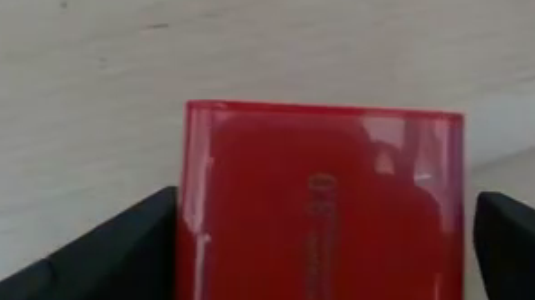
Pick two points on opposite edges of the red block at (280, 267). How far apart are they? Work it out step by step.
True size ≈ 4.3 cm
Edges: (177, 266), (461, 271)
Size in pixels = √((461 - 177)² + (271 - 266)²) = 284 px
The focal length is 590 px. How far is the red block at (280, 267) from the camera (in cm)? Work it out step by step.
Depth = focal length × true size / size in pixels = 590 × 4.3 / 284 = 8.9 cm
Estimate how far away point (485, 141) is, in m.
0.119
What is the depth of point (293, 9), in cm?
12.2
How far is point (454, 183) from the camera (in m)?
0.090
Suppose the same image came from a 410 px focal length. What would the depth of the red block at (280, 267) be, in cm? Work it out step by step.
Depth = focal length × true size / size in pixels = 410 × 4.3 / 284 = 6.2 cm
